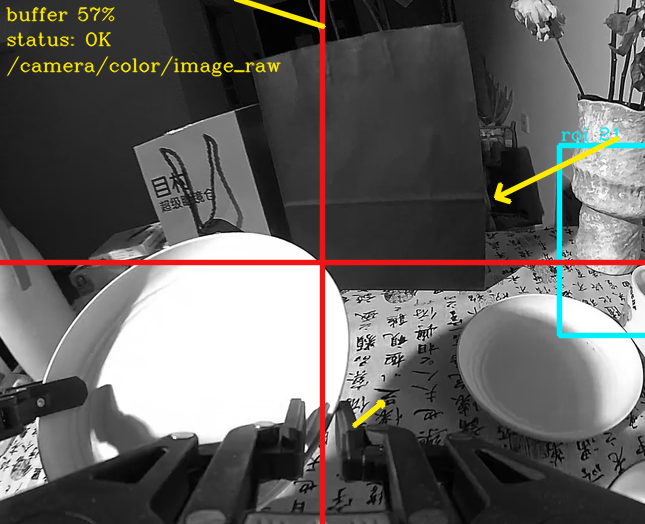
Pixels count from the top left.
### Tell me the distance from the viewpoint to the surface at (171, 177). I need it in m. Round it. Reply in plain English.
The surface at (171, 177) sits about 0.51 meters away.

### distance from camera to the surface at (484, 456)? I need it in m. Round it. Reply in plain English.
That's 0.07 meters.

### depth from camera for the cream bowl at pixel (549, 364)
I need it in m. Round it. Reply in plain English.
Roughly 0.33 meters.

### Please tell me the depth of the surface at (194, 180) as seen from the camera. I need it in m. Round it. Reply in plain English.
Somewhere near 0.51 meters.

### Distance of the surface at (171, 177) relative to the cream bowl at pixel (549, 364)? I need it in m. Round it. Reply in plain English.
Estimated: 0.54 meters.

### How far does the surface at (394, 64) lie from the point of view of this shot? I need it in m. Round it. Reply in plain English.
About 0.38 meters.

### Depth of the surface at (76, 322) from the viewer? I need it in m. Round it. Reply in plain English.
The depth is 0.20 meters.

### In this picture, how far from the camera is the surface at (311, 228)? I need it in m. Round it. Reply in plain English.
About 0.51 meters from the camera.

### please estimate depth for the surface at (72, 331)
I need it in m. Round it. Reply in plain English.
It's 0.20 meters away.

